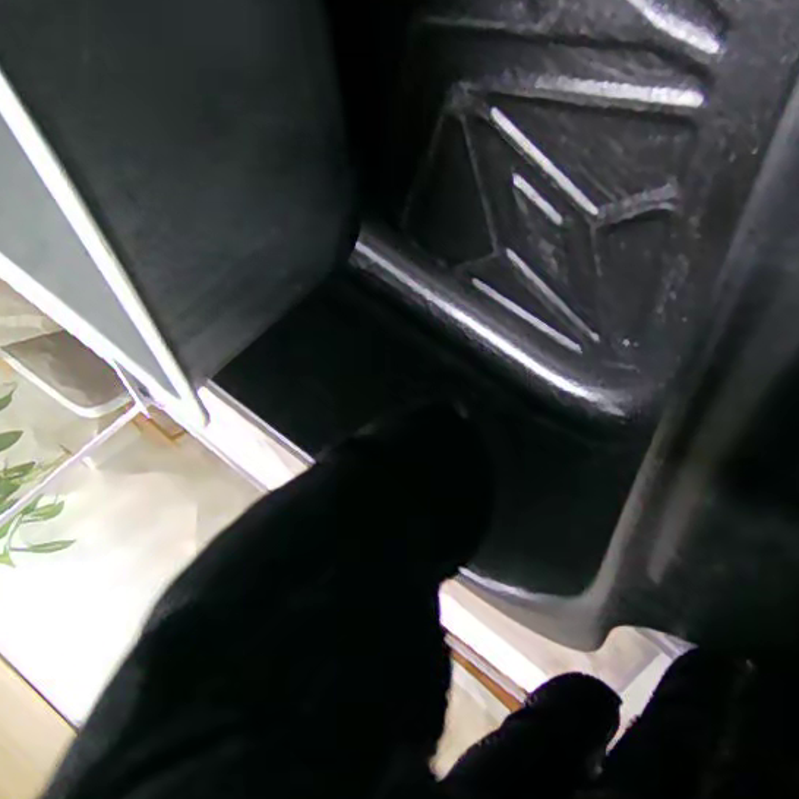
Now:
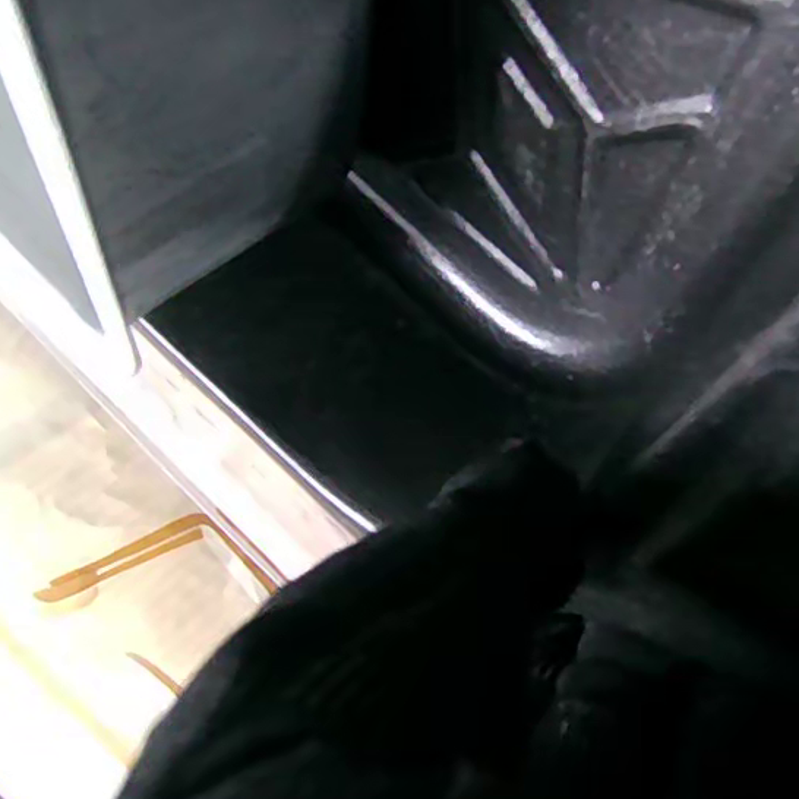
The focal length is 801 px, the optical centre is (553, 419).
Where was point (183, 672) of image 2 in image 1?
hidden
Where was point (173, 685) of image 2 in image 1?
out of view
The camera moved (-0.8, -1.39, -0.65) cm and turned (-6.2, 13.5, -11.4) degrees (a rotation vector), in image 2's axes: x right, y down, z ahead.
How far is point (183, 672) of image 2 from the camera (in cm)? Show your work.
Match in image 1: hidden, so can't triangulate
Estimated depth ≈ 69.0 cm
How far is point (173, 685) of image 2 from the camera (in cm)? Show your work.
Match in image 1: out of view, so can't triangulate
Estimated depth ≈ 68.2 cm
